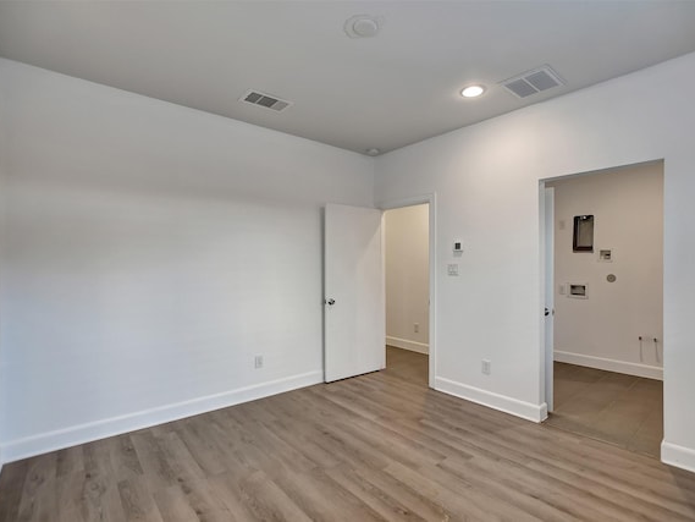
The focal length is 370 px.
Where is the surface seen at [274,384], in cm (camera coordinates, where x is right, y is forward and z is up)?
(-74, 383, -127)

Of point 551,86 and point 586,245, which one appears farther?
point 586,245

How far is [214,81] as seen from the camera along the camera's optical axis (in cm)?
285

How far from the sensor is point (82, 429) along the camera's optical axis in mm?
2843

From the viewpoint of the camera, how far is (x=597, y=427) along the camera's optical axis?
291 cm

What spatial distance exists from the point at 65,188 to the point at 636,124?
13.7 feet

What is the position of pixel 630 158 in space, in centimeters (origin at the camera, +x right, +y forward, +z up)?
(204, 257, 74)

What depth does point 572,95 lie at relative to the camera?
286 centimetres

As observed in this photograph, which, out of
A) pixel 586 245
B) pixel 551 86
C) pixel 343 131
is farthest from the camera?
pixel 586 245

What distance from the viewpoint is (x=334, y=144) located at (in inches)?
169

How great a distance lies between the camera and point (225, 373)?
3534 mm

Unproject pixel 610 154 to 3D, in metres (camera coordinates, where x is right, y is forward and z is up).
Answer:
(1.96, 2.67, 0.79)

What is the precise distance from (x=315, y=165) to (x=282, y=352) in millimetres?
2091

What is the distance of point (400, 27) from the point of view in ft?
7.00

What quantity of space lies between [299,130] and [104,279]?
223 cm

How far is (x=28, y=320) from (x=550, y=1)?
3.81 metres

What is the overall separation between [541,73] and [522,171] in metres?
0.82

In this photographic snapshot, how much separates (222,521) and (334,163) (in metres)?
3.51

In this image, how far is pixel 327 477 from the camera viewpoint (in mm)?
2350

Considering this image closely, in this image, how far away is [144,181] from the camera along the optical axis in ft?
10.3

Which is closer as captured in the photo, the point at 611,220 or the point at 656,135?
the point at 656,135

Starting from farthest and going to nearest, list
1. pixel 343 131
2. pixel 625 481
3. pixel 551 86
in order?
1. pixel 343 131
2. pixel 551 86
3. pixel 625 481

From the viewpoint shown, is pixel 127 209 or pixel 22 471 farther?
pixel 127 209
